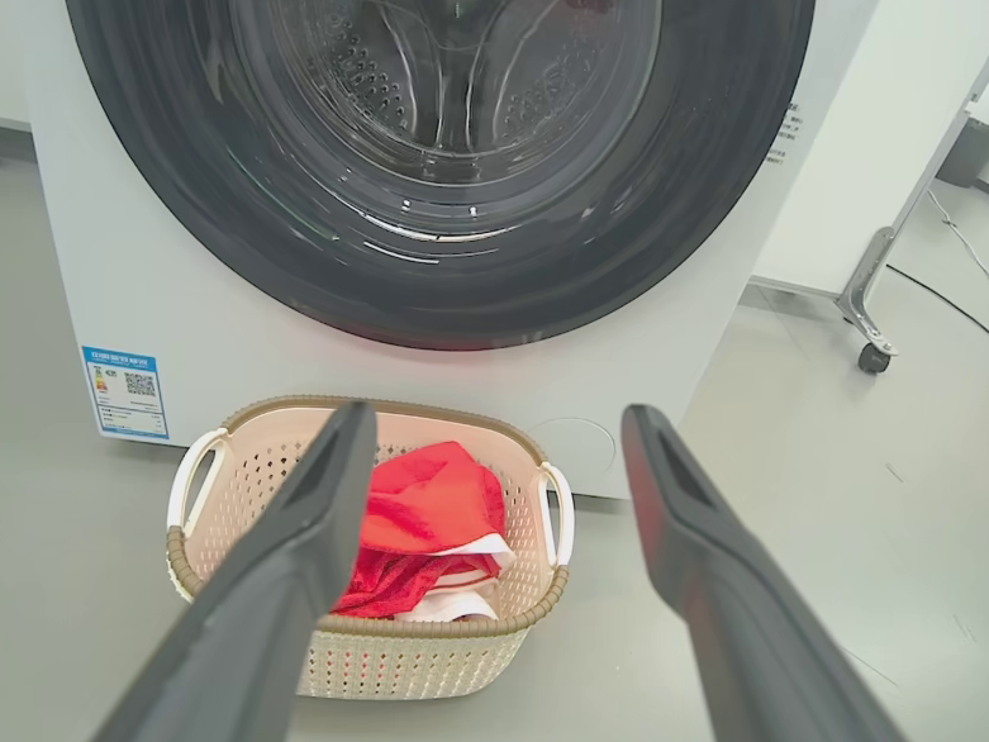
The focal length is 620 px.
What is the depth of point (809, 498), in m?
0.777
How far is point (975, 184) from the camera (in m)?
2.727
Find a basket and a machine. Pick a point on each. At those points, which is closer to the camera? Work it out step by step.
Basket: at (376, 659), depth ≈ 43.2 cm
Machine: at (433, 101), depth ≈ 48.4 cm
Comparison: 43.2 < 48.4
Closer: basket
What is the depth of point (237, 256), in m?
0.496
